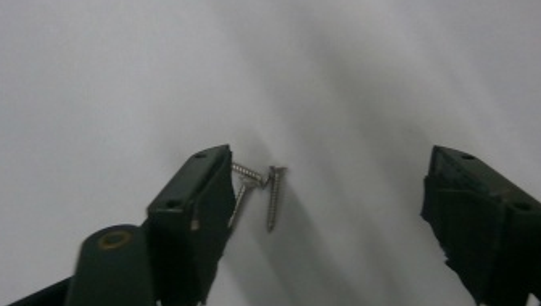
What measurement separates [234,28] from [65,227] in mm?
100

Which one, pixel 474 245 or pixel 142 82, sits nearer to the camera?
pixel 474 245

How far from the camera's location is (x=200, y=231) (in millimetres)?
75

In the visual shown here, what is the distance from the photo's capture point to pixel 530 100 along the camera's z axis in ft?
0.473

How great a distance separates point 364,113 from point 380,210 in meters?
0.040

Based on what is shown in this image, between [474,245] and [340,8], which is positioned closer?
[474,245]

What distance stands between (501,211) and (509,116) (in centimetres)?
10.0

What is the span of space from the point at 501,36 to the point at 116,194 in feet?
0.573

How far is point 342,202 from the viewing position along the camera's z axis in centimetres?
13.6

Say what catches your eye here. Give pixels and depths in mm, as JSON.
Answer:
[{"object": "screws", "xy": [274, 194], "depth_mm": 135}]

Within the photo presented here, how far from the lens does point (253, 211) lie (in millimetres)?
135

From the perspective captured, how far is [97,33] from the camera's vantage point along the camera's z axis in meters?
0.145

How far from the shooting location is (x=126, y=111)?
14.0cm

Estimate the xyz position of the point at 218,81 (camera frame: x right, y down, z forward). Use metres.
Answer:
(-0.021, -0.029, 0.143)

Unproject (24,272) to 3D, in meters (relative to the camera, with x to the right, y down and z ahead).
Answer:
(-0.088, 0.043, 0.131)

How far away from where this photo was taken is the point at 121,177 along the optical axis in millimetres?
136

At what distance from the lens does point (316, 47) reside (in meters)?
0.146
